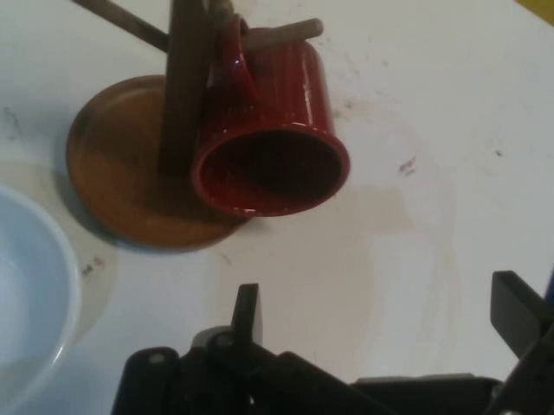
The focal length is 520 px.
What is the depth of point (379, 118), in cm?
49.0
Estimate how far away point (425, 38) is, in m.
0.557
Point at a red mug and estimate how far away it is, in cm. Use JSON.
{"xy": [270, 159], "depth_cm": 38.1}
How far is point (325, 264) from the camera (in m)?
0.408
